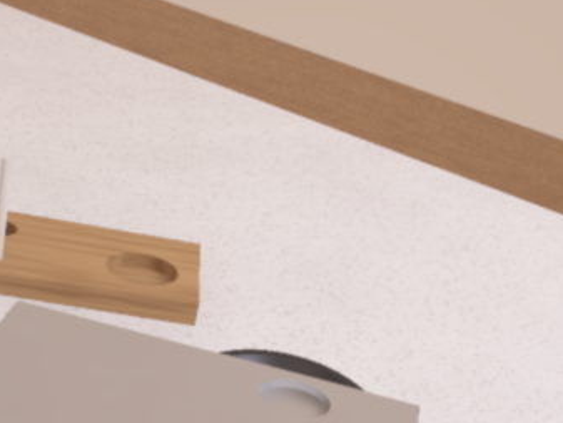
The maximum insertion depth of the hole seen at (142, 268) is 0.8 cm.
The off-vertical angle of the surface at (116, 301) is 0°.
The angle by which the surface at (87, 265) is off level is 0°.
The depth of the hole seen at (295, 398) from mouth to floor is 0.3 cm.
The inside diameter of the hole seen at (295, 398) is 2.3 cm.
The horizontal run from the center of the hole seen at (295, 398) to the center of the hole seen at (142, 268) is 22.5 cm.
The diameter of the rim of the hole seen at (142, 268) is 3.8 cm.
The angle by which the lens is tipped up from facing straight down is 69°.
